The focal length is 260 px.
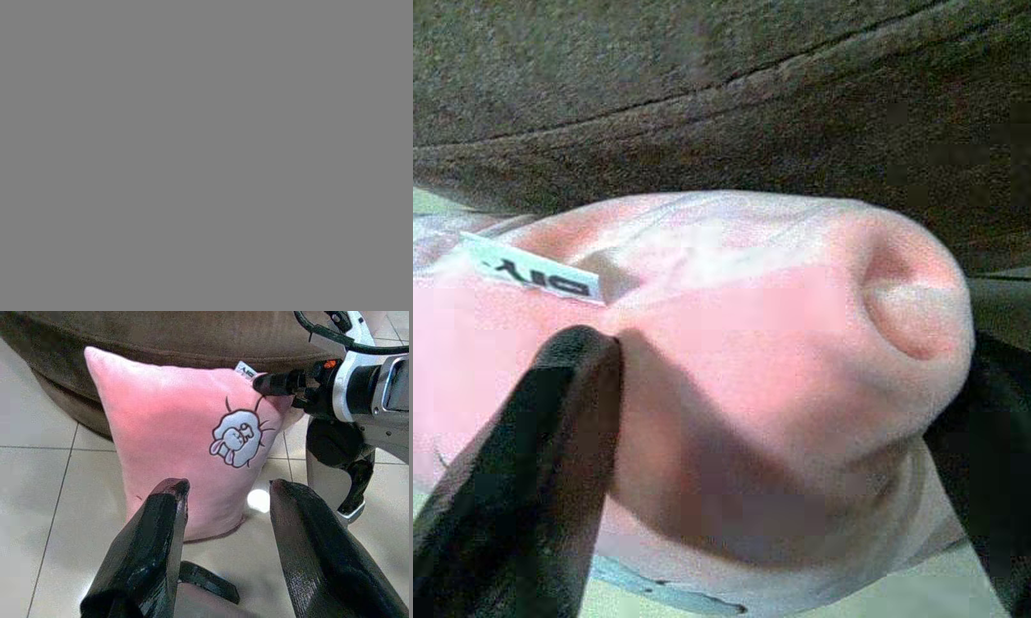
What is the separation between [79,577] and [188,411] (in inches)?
16.22

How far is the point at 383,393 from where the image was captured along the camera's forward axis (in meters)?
0.227

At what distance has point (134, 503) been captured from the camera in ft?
1.593

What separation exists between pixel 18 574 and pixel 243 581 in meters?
0.444

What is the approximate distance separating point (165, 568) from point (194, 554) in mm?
519

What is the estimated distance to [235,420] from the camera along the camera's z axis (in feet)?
1.094

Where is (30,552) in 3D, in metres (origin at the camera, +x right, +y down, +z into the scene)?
(-0.356, 0.175, 0.519)

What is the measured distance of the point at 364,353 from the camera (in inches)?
9.28

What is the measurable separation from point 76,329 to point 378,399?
36.9cm

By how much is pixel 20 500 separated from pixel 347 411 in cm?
64.0

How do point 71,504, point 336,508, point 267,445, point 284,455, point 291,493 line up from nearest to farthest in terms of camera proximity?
1. point 291,493
2. point 267,445
3. point 336,508
4. point 71,504
5. point 284,455

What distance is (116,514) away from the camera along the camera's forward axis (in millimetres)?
571

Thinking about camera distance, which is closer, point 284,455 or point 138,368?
point 138,368

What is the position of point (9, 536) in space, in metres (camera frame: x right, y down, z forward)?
(-0.405, 0.145, 0.528)

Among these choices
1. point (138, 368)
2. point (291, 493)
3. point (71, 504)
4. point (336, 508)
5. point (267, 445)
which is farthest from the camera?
point (71, 504)

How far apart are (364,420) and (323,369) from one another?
0.066 meters

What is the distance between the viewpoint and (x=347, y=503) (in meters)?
0.441

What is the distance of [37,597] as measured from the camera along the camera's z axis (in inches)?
19.07

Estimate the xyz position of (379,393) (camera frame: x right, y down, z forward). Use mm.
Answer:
(153, -64, 230)

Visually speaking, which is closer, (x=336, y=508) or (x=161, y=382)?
(x=161, y=382)

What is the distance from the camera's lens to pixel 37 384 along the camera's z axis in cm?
70.0

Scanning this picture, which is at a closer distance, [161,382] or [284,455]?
[161,382]

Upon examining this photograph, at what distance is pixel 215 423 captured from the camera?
1.065 feet
